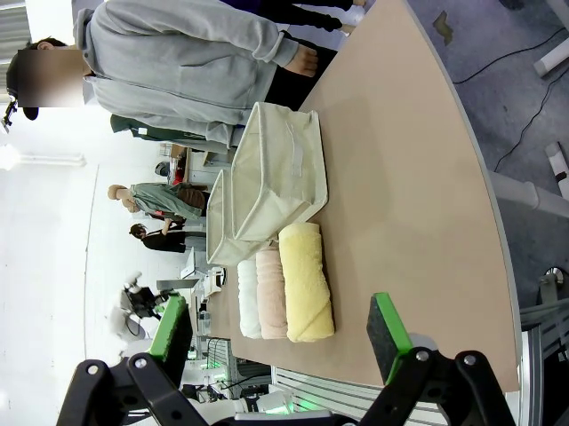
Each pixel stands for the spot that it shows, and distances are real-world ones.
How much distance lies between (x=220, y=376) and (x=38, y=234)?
4.154m

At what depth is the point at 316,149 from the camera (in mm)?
614

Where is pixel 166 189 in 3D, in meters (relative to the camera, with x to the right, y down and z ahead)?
(-1.127, -0.284, 2.912)

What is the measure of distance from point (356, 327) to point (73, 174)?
19.187ft

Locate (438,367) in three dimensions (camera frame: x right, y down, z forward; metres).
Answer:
(0.049, 0.048, 0.087)

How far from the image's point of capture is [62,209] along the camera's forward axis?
14.661ft

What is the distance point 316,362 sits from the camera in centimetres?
59.0

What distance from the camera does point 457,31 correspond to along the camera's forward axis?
3.866 ft

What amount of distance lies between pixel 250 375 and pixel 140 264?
337.6cm

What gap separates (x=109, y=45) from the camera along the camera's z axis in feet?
2.015

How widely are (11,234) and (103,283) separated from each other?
6.278 ft

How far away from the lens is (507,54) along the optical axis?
94.9 cm

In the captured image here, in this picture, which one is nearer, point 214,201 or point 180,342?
point 180,342

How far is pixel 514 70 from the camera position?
93.1 cm

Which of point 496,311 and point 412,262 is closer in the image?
point 496,311

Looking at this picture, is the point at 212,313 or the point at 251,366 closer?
the point at 251,366

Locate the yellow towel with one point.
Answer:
(306, 281)

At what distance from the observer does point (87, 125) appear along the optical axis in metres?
4.162
